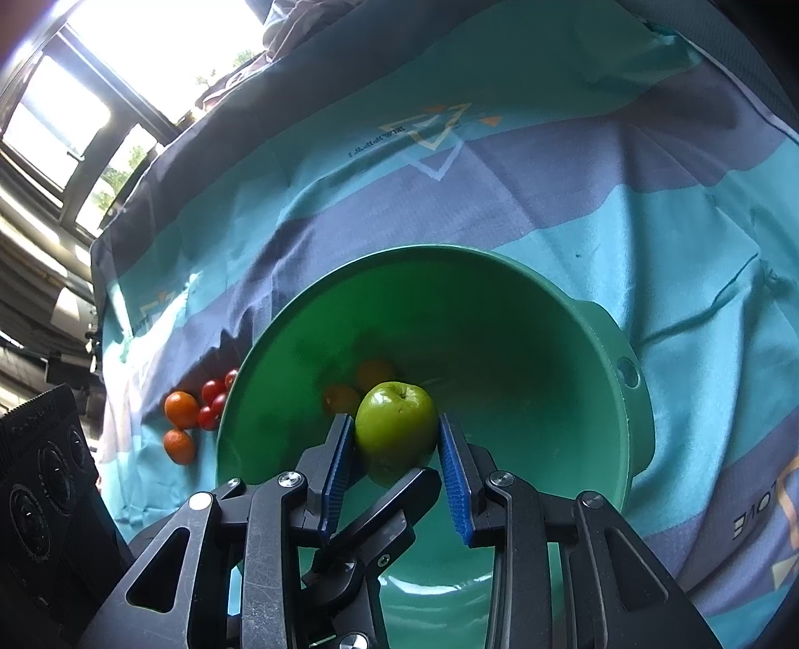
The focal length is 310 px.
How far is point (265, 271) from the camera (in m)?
0.31
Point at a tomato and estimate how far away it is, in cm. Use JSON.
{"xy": [181, 409], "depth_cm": 27.3}
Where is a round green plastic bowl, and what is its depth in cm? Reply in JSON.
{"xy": [539, 377], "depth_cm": 14.7}
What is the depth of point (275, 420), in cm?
18.9
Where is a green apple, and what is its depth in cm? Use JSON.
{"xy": [398, 418], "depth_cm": 10.5}
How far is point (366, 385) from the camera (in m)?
0.20
